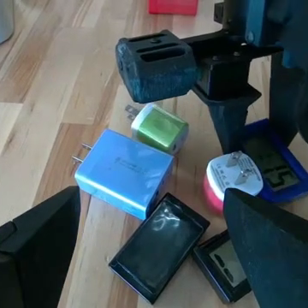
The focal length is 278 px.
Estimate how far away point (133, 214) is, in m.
0.199
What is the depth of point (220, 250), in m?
0.169
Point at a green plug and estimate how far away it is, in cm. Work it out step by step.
Pixel: (158, 128)
Endpoints: (146, 143), (163, 109)
Size in the image = sqrt((163 - 146)^2 + (143 - 109)^2) = 38 px
Real size: about 2.9 cm
Depth = focal length * real size / size in the image = 278 * 2.9 / 38 = 21.2 cm
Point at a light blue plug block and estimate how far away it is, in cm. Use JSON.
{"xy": [126, 171], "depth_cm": 18.7}
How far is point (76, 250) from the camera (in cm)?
18.9
